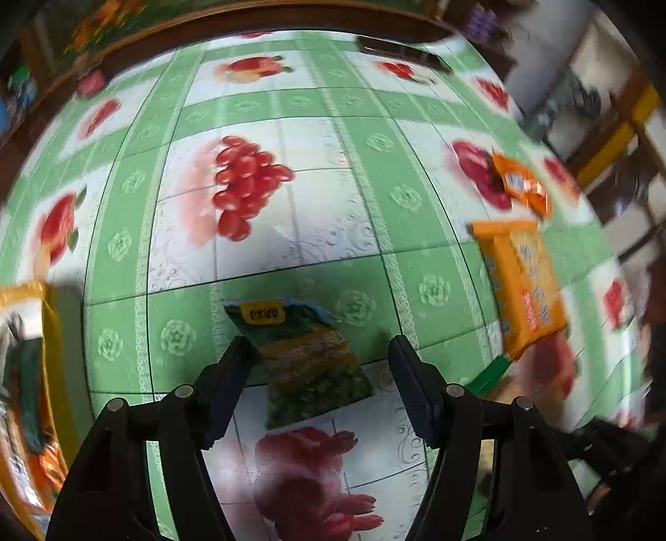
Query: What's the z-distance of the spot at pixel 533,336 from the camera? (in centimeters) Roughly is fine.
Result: 12 cm.
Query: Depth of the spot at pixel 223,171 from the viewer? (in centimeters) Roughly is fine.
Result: 16 cm.
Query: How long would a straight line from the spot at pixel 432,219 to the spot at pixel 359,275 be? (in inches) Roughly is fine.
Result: 3 in.
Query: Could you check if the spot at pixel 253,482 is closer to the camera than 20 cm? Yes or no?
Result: Yes.
